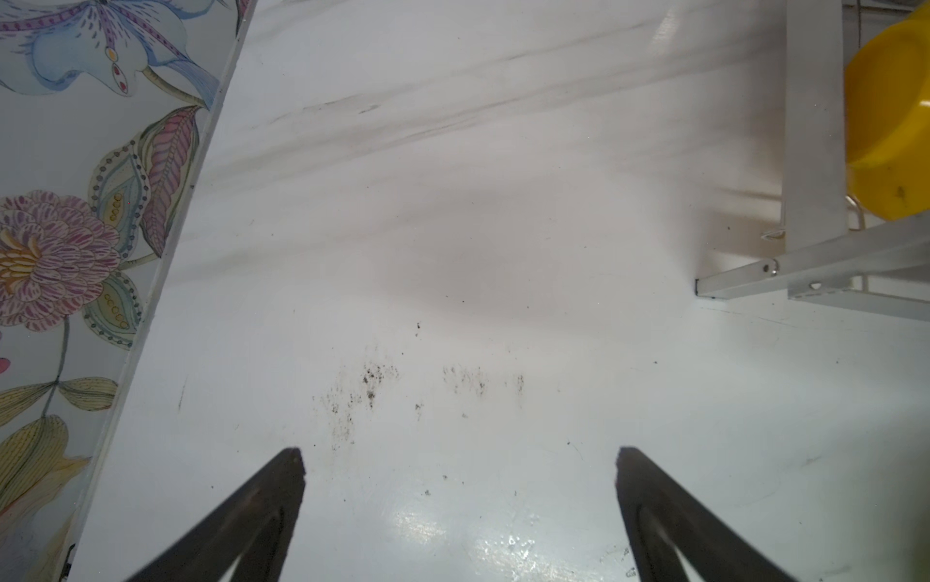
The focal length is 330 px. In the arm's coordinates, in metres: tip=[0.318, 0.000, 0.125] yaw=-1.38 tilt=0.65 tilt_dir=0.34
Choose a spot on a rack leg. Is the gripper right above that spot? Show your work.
Rack leg: pixel (813, 126)
Spot straight below the gripper: (478, 401)
Error right in the picture ≈ 0.169 m
Error up in the picture ≈ 0.130 m
Picture right, in the arm's axes = (cos(yaw), sin(yaw)) = (cos(-1.38), sin(-1.38)) = (0.190, -0.982)
Picture up, in the arm's axes = (-sin(yaw), cos(yaw)) = (0.982, 0.190)
Move = error right × picture right + error up × picture up = 0.169 × (0.190, -0.982) + 0.130 × (0.982, 0.190) = (0.160, -0.141) m
Target = tip + move = (0.318, 0.000) + (0.160, -0.141) = (0.478, -0.141) m
Distance to move = √(0.160² + (-0.141)²) = 0.213 m
Lined up (within 0.02 m)? 0.213 ≥ 0.02, so no
